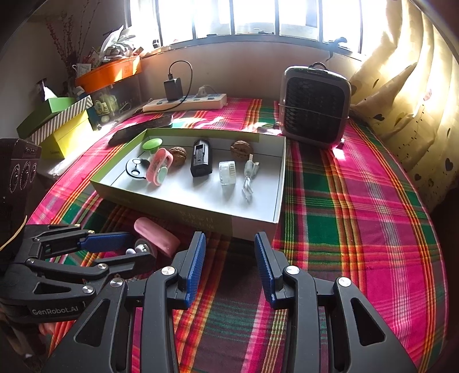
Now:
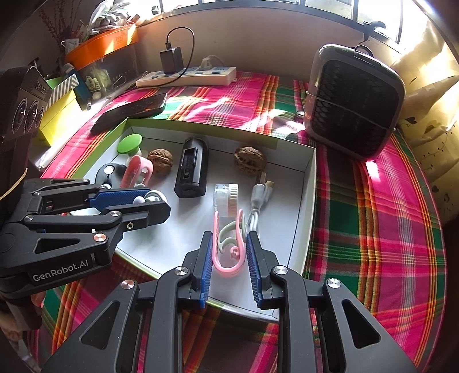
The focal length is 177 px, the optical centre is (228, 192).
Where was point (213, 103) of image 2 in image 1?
[211, 121]
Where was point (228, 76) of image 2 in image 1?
[220, 101]
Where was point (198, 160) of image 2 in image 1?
[206, 151]
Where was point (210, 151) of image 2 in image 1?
[213, 150]
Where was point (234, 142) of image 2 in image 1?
[230, 141]
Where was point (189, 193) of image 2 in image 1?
[201, 171]
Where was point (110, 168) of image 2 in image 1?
[137, 160]
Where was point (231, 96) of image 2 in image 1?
[224, 116]
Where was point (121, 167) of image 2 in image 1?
[145, 161]
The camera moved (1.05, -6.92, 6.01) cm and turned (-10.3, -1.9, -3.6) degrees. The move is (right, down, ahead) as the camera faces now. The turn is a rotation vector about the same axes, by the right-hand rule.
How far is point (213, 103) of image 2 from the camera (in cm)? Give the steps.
Same point in image 1: (211, 121)
Lens distortion: too large to triangulate
Depth by eye: about 27.6 cm
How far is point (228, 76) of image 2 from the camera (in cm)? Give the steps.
Same point in image 1: (220, 101)
Lens distortion: too large to triangulate
Depth by eye: about 30.8 cm
